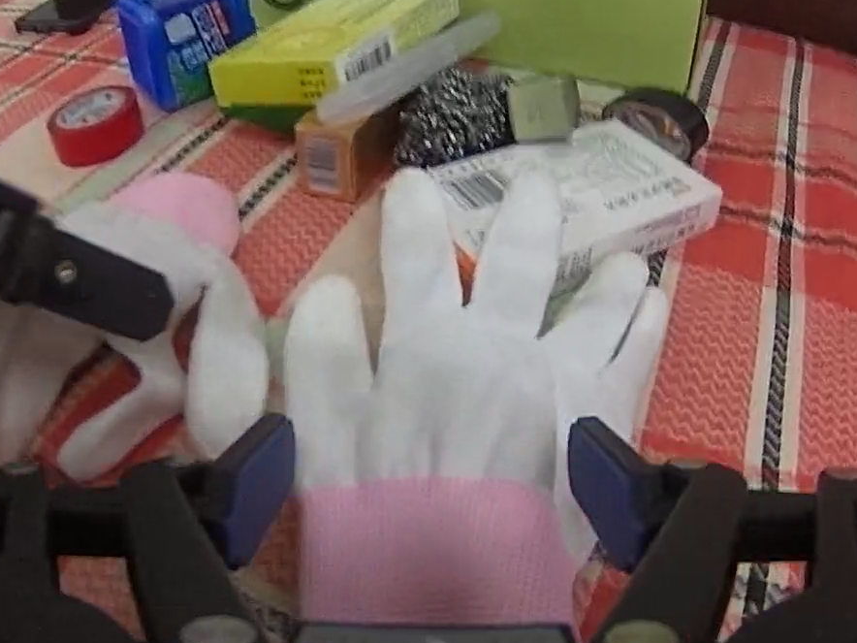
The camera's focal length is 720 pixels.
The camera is 17 cm above the tabletop.
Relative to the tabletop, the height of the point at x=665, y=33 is 3 cm.
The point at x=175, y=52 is 3 cm above the tabletop.
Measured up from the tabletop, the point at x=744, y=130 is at 0 cm.
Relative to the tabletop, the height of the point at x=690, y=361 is 0 cm.
